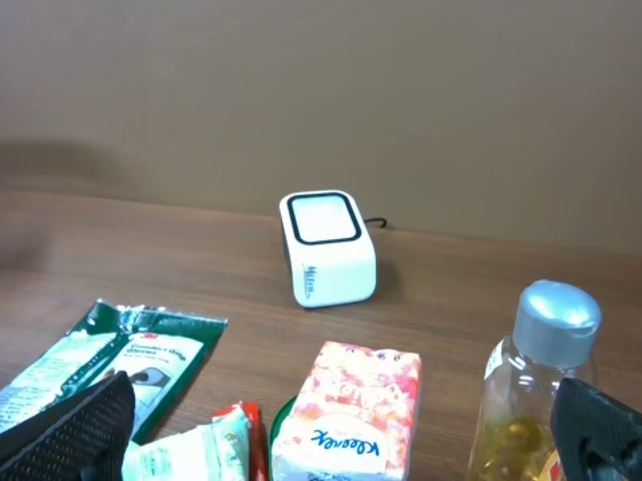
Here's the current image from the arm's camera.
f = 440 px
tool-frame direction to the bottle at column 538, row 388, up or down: down
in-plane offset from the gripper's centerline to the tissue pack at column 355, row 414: right by 5 millimeters, down by 74 millimeters
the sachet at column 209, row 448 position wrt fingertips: left by 82 millimeters, down by 152 millimeters, forward by 112 millimeters
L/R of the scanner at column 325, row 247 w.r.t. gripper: left
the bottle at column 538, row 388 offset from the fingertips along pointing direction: 66 millimeters
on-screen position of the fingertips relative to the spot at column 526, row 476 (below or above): above
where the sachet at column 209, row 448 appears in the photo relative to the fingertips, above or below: below
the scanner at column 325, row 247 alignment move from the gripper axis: left by 21 millimeters, down by 122 millimeters
